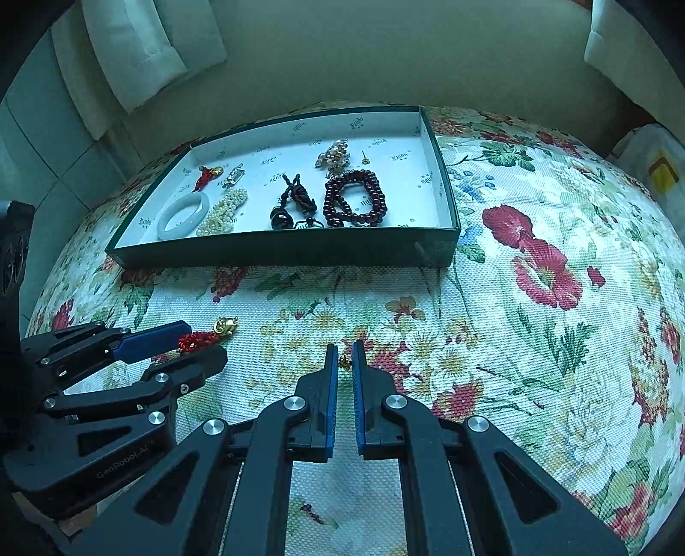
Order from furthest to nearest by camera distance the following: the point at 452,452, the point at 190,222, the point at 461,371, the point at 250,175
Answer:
the point at 250,175 → the point at 190,222 → the point at 461,371 → the point at 452,452

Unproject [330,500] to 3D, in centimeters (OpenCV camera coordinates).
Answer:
(-0.7, 10.4, 9.6)

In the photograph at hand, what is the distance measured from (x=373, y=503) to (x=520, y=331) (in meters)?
0.123

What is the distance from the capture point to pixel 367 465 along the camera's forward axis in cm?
10.4

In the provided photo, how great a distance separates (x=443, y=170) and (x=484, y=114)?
1.100 feet

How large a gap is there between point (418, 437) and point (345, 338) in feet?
0.282

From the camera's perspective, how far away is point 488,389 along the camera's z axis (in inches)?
4.51

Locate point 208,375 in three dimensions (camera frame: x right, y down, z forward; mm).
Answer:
(-76, 50, 126)

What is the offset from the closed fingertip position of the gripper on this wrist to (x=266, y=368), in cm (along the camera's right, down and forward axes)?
(-4.6, 1.0, 1.1)

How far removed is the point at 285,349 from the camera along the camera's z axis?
145mm

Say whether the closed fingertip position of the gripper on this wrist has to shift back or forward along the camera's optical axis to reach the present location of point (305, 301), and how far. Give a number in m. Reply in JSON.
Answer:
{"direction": "forward", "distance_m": 0.032}

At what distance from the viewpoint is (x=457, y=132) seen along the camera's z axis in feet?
0.981

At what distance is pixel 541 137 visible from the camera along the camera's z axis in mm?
291

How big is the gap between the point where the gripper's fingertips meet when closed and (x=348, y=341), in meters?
0.015

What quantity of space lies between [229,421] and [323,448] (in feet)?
0.294

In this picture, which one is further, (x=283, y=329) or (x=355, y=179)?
(x=355, y=179)

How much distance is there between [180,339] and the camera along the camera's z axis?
0.144 metres

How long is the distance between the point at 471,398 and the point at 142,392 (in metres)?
0.152

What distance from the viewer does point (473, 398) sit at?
11.4 cm

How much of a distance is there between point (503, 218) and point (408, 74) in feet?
1.334

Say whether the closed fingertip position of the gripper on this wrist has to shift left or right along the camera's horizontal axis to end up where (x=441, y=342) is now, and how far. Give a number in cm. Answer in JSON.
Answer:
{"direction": "right", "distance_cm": 5.1}

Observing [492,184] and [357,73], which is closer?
[492,184]

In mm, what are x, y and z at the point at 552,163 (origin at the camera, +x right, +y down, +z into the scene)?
(251, -150, 217)

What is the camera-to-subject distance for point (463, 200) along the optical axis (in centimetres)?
19.2

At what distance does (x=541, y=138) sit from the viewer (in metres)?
0.290

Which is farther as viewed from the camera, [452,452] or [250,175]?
[250,175]

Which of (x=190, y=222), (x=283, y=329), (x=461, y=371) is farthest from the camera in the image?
(x=190, y=222)
